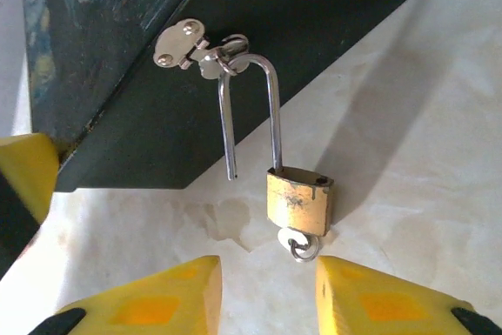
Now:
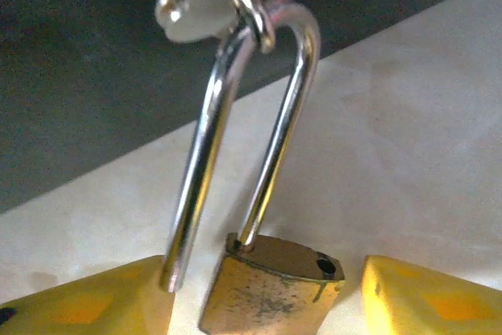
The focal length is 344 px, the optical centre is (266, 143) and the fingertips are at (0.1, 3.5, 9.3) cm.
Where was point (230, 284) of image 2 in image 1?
[271, 189]
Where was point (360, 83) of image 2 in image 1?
[344, 82]
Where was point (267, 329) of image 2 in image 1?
[294, 216]
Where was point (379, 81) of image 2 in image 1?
[355, 78]
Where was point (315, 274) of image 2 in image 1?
[310, 182]
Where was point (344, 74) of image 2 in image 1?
[335, 78]
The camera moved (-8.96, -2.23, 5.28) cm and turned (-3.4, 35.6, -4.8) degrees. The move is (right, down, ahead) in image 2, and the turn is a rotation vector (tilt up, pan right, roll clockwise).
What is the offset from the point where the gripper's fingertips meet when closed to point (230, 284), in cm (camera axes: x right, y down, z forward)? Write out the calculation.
Same point in image 1: (271, 189)
Lens distortion: small
Without the rotation = (271, 189) rotated by (3.4, -35.6, 4.8) degrees = (24, 165)
Disparity in x = 24 − 230 = -206 px
Pixels from centre = 24 − 266 = -242 px
Depth = (focal length × move right − pixels from centre × move ahead) / disparity = (344 × (-8.96) − (-242) × 5.28) / (-206) = (-3082.24 − (-1277.76)) / (-206) = -1804.48 / (-206) = 8.8 cm
Right of the camera = (x − centre x) × depth / focal length = (230 − 266) × 8.8 / 344 = -0.9 cm
Down from the camera = (y − centre y) × depth / focal length = (284 − 143) × 8.8 / 344 = 3.6 cm
From the fingertips = (right, down, depth) − fingertips = (-0.9, 3.6, 8.8) − (0.1, 3.5, 9.3) = (-1.0, 0.1, -0.5) cm
Is that point where the fingertips would close? yes
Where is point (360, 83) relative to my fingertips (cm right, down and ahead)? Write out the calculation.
Same point in image 1: (344, 82)
Lens distortion: small
Without the rotation = (344, 82) rotated by (3.4, -35.6, 4.8) degrees = (127, 54)
Disparity in x = 127 − 360 = -233 px
Pixels from centre = 127 − 266 = -139 px
Depth = (focal length × move right − pixels from centre × move ahead) / disparity = (344 × (-8.96) − (-139) × 5.28) / (-233) = (-3082.24 − (-733.92)) / (-233) = -2348.32 / (-233) = 10.1 cm
Right of the camera = (x − centre x) × depth / focal length = (360 − 266) × 10.1 / 344 = 2.8 cm
Down from the camera = (y − centre y) × depth / focal length = (83 − 143) × 10.1 / 344 = -1.8 cm
From the fingertips = (right, down, depth) − fingertips = (2.8, -1.8, 10.1) − (0.1, 3.5, 9.3) = (2.7, -5.3, 0.8) cm
Is that point where the fingertips would close? no
